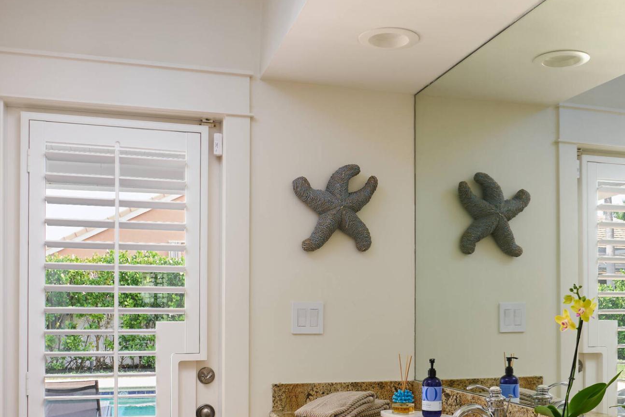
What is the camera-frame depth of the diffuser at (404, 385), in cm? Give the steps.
Opposite edges: (403, 357), (402, 413)
Physical span across the view ~ 19.5 cm
Span in the image = sqrt((403 - 402)**2 + (413 - 357)**2) = 56 px
Focal length ~ 720 px
Distance = focal length * physical span / span in the image = 720 * 19.5 / 56 = 250.7 cm
